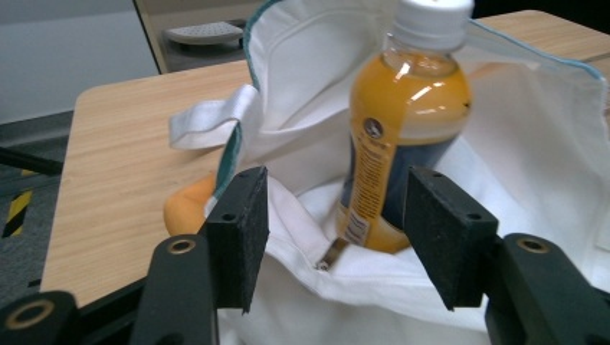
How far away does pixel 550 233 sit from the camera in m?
0.213

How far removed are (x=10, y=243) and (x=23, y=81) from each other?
611 mm

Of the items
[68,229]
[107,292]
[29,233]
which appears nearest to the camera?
[107,292]

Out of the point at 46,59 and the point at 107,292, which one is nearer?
the point at 107,292

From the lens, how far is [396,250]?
207mm

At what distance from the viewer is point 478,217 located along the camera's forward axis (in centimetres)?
7.2

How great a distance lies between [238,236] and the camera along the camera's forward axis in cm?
7.2

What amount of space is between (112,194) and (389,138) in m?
0.242

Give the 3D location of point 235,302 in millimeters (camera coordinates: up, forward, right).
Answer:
(-32, 77, -17)

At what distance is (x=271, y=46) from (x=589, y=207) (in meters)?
0.254

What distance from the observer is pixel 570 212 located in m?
0.225

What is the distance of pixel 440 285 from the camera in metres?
0.080

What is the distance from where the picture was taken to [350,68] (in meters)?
0.245

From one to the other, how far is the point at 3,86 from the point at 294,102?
1.434 metres

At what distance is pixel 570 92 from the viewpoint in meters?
0.193

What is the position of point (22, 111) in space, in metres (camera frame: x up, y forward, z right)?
(0.238, 1.205, -1.102)

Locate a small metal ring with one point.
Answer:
(331, 255)

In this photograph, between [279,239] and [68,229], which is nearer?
[279,239]
